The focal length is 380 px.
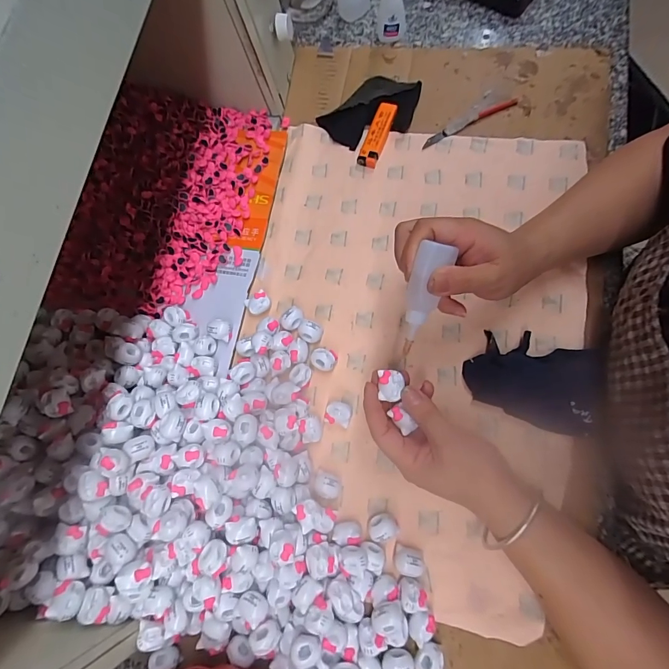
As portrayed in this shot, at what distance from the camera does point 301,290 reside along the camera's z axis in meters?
0.42

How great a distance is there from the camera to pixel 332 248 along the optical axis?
427 mm

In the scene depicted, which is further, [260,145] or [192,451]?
[260,145]

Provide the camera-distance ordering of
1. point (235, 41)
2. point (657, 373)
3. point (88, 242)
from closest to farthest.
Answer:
point (657, 373)
point (235, 41)
point (88, 242)

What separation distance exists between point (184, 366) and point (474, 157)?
388 mm

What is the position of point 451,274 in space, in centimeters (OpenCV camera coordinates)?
(8.2, -4.2, 26.7)

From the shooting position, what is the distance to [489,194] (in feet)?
1.36

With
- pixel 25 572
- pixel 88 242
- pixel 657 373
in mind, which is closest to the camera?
pixel 657 373

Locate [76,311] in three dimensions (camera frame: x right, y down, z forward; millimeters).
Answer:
(-287, -25, 423)

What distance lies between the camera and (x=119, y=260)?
0.45 meters

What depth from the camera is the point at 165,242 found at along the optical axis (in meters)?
0.44

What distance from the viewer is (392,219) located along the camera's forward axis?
1.400 ft

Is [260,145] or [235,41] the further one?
[260,145]

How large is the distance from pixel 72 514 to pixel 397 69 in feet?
1.92

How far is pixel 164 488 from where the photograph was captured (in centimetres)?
31.9

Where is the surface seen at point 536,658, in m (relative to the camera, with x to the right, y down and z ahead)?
(0.160, 0.257, 0.302)

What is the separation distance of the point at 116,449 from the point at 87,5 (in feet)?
1.01

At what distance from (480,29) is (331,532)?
0.60 metres

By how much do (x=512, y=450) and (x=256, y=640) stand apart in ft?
0.87

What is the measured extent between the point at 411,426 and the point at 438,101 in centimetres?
38.0

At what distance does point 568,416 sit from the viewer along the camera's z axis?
341mm

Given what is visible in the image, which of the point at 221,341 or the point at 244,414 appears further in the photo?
the point at 221,341

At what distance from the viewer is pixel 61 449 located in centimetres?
34.0
